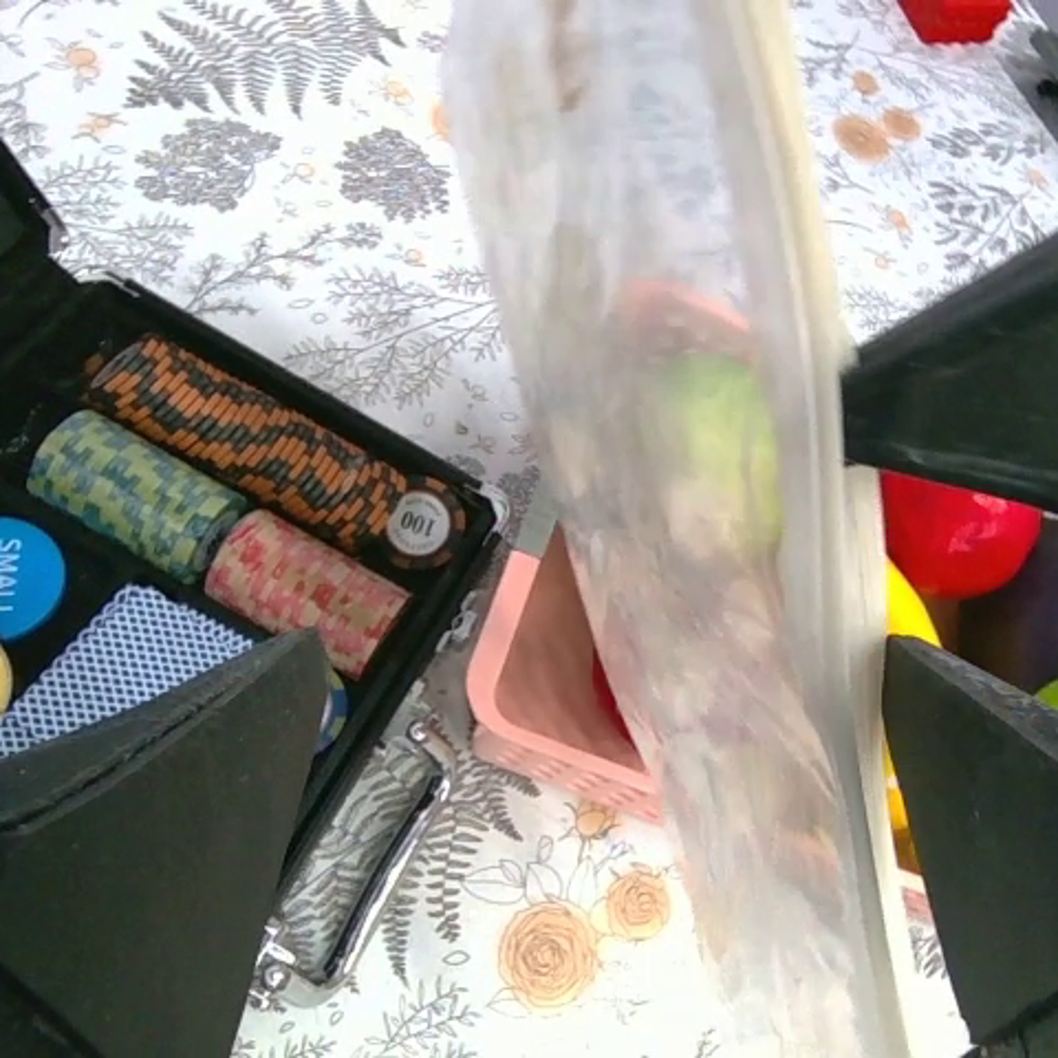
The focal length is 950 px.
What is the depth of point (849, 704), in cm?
14.2
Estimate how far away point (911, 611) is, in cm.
39.1
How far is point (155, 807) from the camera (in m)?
0.094
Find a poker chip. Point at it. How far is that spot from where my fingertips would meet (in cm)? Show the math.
Where the fingertips would meet: pixel (599, 658), depth ≈ 14.9 cm
Poker chip: pixel (281, 578), depth ≈ 35.0 cm
Ahead = object depth - fingertip depth = 35.0 - 14.9 = 20.1 cm
Right of the fingertips ≈ -12.1 cm
Down from the fingertips ≈ -0.4 cm
Straight-line distance = √(ahead² + right² + down²) = √(20.1² + (-12.1)² + (-0.4)²) = 23.5 cm
